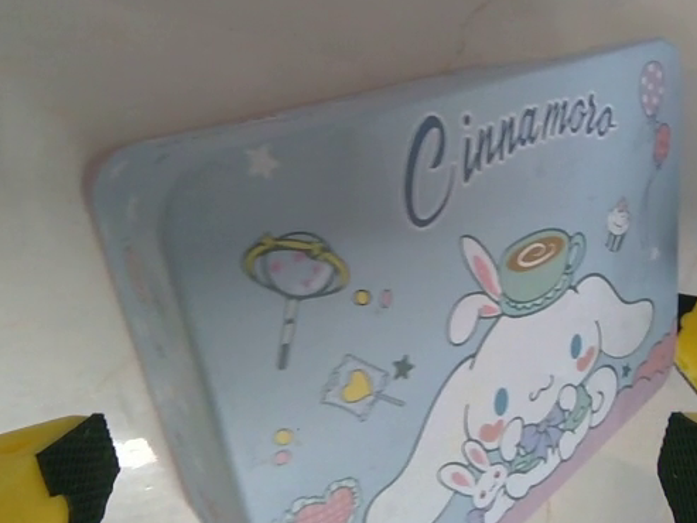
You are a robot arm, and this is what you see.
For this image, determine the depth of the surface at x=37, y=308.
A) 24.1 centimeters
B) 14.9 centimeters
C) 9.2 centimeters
B)
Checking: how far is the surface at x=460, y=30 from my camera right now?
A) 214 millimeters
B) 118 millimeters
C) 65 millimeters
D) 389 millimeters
A)
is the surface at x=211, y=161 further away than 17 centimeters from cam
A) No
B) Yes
A)
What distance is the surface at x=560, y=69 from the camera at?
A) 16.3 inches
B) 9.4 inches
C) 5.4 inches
C)
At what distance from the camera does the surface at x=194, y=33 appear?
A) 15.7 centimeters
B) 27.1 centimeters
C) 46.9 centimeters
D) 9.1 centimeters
A)
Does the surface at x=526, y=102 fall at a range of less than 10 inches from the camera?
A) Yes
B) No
A)
